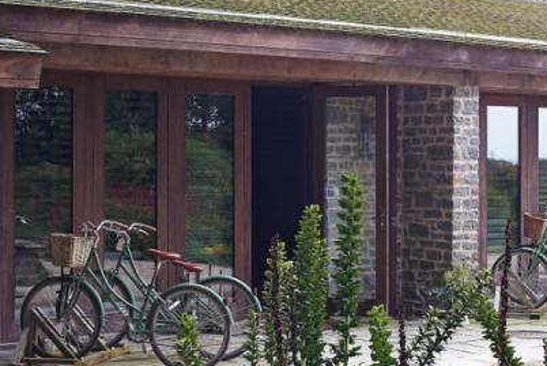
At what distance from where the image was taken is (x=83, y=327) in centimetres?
933

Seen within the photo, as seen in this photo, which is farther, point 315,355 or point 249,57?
point 249,57

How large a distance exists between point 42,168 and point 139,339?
2.05 meters

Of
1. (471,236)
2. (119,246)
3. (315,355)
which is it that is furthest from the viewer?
(471,236)

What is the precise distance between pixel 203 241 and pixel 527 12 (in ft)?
21.9

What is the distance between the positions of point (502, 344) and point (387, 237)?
8833 mm

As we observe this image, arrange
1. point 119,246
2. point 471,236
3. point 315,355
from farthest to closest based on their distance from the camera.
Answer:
point 471,236
point 119,246
point 315,355

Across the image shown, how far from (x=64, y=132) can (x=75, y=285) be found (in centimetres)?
193

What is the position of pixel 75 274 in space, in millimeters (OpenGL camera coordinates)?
(-1373, -634, -9150)

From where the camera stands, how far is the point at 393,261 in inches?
462

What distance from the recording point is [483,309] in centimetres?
297

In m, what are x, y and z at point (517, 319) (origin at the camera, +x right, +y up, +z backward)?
(2.29, -1.28, -11.90)

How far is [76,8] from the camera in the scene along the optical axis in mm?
9069

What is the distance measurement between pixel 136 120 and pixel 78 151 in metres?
0.65

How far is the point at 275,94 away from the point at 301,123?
0.38 meters

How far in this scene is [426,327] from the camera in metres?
3.26

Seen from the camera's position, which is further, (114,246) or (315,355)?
(114,246)

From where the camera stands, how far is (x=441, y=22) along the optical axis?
12.7m

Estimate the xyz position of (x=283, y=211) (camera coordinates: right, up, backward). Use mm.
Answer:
(100, -271, -12218)

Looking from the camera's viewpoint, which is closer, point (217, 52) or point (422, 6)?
point (217, 52)

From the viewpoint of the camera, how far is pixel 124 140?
1104 cm

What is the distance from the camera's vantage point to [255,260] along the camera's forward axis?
1232 centimetres

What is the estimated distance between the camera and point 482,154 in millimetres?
13151
